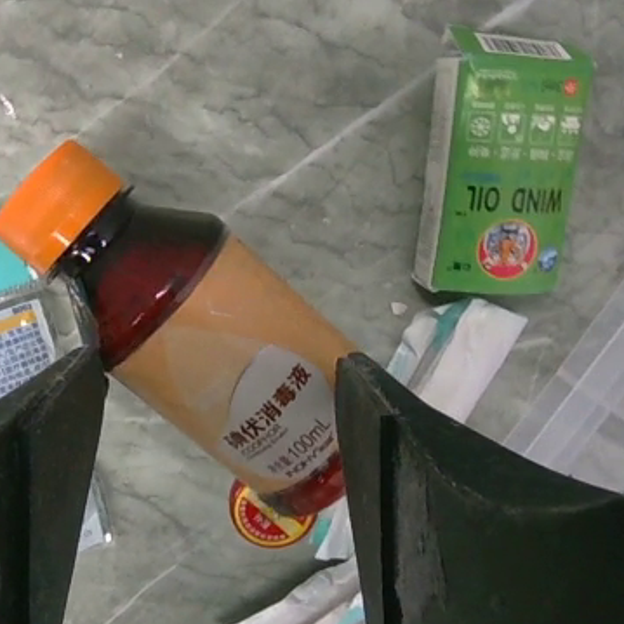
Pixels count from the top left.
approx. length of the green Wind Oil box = 0.062 meters.
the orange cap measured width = 0.016 meters.
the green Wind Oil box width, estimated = 0.035 meters.
